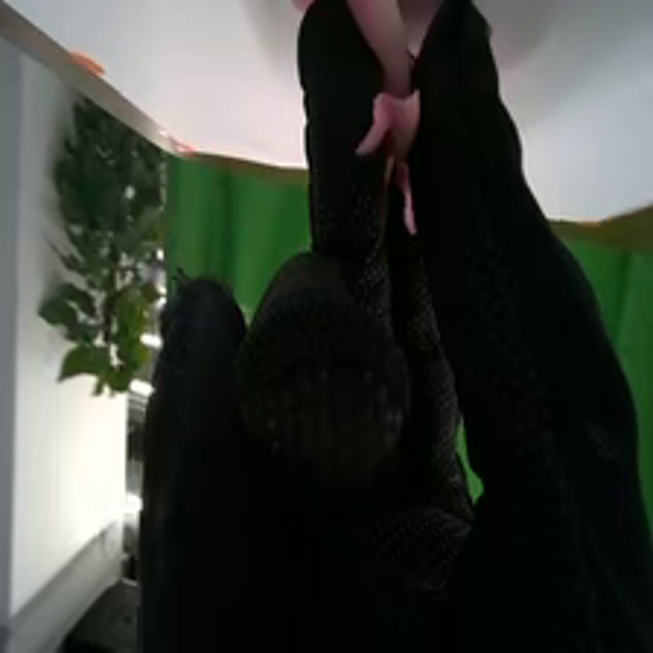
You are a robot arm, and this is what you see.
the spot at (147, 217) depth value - 2.67 meters
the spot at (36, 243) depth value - 2.23 meters
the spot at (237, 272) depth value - 1.22 meters
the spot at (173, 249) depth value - 1.21 meters
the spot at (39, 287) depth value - 2.28 meters
